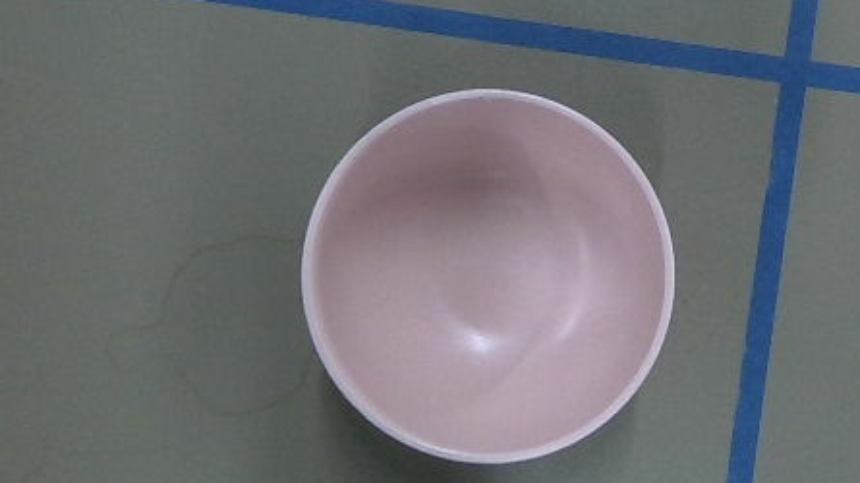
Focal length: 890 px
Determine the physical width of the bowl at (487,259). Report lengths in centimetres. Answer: 12.2 centimetres.
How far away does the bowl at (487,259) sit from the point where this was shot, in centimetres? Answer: 34.9 centimetres.
